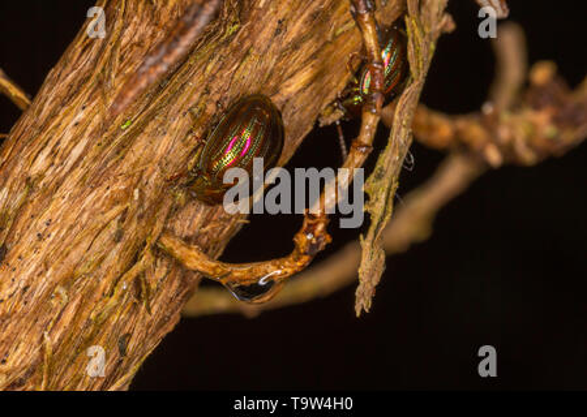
what is distance of the beetle shell near (x=238, y=145) to the camera 5 centimetres.
For the log: distance between the slender brown twig near (x=350, y=256) and the water droplet near (x=253, y=291)? 2 centimetres.
Estimate, in the real 3D scene, the distance from the surface at (x=58, y=218) to the surface at (x=235, y=129). 1 centimetre.
Estimate the real-world distance between the surface at (x=560, y=116) and the beetle shell near (x=238, y=145). 2 centimetres.
The slender brown twig near (x=350, y=256) is how far from the camera? 7 centimetres.
What distance separates the water droplet from the camera? 5 centimetres.
